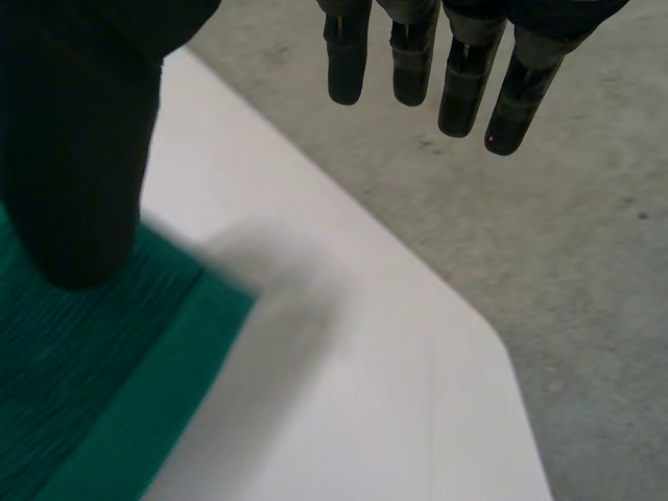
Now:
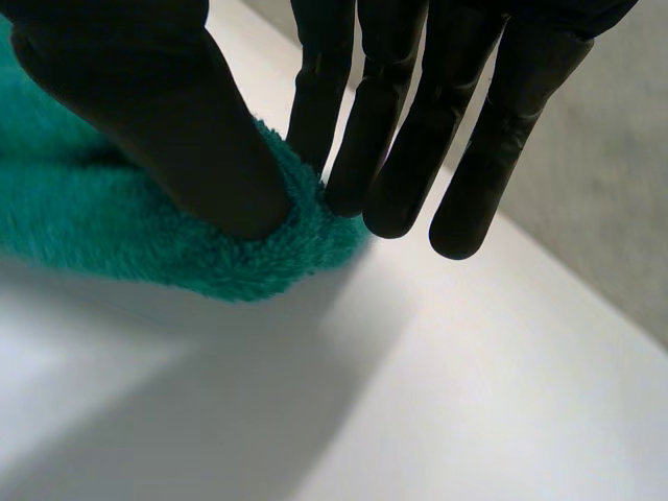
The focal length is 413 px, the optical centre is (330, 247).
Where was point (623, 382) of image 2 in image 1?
[436, 364]
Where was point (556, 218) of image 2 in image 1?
[384, 181]
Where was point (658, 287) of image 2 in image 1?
[480, 256]
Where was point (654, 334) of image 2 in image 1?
[477, 305]
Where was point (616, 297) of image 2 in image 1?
[443, 269]
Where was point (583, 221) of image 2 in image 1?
[411, 185]
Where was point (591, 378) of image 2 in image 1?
[396, 365]
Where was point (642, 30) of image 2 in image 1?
out of view
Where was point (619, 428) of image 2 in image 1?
[421, 427]
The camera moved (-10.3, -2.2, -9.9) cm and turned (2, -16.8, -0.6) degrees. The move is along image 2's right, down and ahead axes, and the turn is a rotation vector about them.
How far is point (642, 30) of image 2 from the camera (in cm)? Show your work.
Same point in image 1: out of view, so can't triangulate
Depth ≈ 47.0 cm
